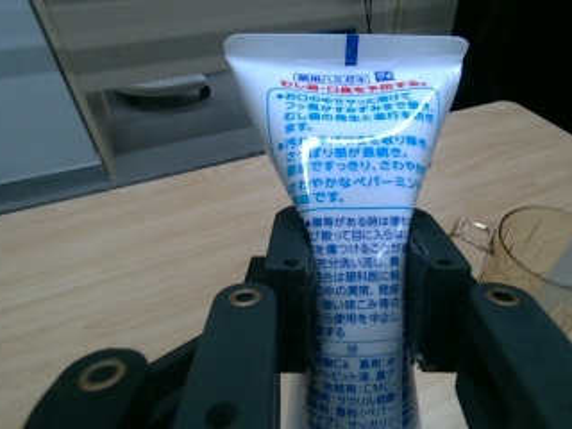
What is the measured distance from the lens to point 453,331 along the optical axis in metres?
0.077

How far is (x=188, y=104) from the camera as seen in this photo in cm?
190.7

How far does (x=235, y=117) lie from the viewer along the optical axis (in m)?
1.803

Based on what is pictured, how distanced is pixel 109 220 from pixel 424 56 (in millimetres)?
404

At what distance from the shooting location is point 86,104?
1308 millimetres

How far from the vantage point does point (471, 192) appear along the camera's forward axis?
1.451 ft

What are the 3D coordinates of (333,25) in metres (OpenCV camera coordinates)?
(0.180, -0.711, 1.449)

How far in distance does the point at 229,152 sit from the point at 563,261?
56.53 inches

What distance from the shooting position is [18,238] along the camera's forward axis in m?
0.414

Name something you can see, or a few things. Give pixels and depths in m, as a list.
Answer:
- tube (351, 179): 0.088 m
- cup (546, 260): 0.290 m

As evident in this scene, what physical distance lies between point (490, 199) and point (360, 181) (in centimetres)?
40.8

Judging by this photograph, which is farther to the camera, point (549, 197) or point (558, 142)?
point (558, 142)

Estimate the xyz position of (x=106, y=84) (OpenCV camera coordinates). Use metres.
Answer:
(-0.589, -0.428, 1.312)

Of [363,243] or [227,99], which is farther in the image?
[227,99]

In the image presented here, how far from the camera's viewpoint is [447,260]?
0.252 feet

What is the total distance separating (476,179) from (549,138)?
166 mm

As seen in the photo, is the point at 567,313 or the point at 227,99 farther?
the point at 227,99

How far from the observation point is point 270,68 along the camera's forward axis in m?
0.095
